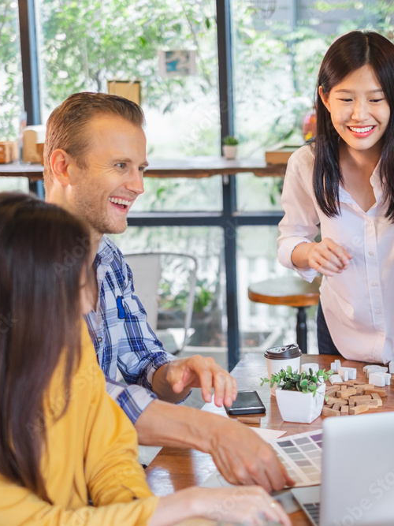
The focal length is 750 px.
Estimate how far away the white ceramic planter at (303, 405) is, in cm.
160.0
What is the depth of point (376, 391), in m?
1.734
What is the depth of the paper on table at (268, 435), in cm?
154.9
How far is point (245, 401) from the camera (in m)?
1.675
